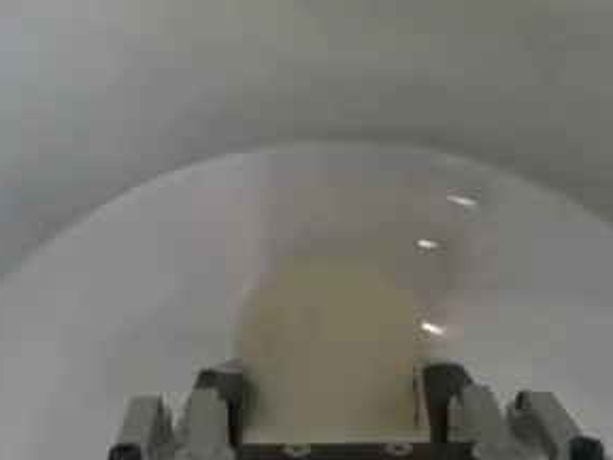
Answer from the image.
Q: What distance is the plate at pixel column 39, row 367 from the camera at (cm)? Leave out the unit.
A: 23.6
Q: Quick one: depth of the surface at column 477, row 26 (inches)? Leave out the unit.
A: 9.7
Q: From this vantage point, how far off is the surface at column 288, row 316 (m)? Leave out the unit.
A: 0.233
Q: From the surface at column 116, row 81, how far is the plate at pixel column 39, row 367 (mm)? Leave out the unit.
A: 100
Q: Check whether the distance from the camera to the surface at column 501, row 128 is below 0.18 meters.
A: No.
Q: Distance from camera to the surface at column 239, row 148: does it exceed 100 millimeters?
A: Yes.
